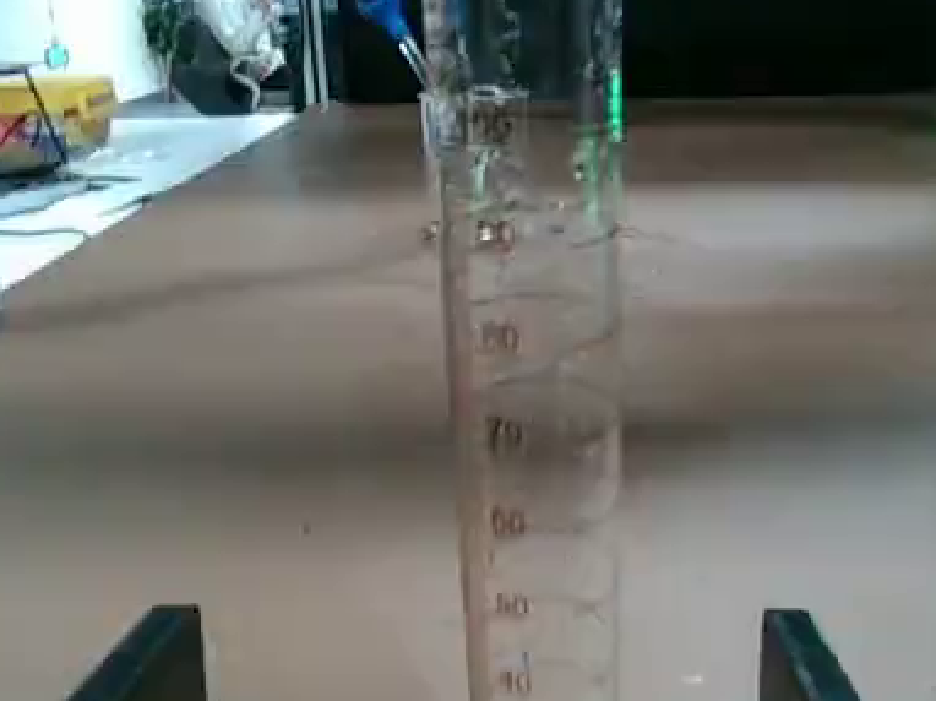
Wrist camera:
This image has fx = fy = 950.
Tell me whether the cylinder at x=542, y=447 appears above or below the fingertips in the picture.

above

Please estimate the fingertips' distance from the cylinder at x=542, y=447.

3.0 cm

